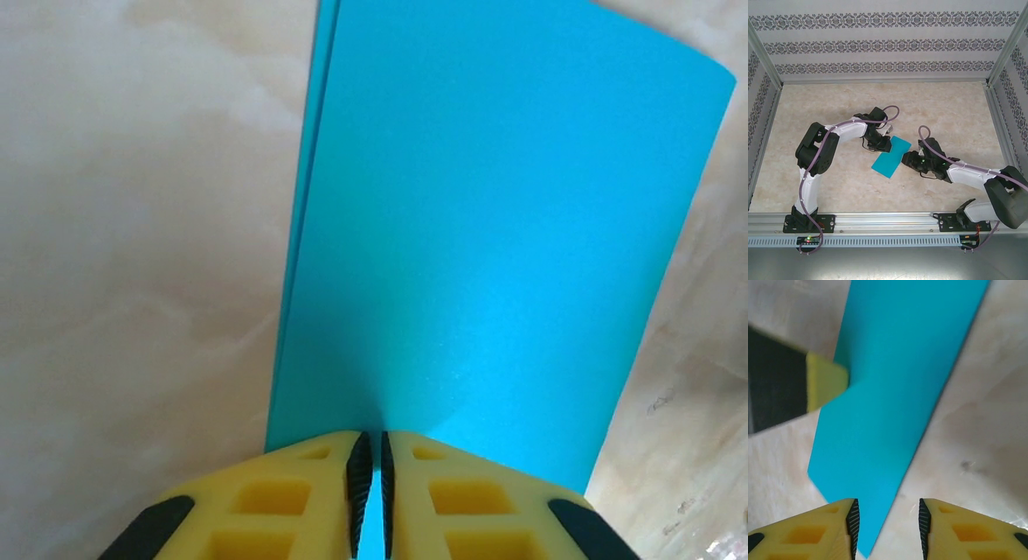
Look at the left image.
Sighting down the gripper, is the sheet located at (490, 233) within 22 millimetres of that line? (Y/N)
N
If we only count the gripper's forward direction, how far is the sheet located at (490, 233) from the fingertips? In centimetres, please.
1.5
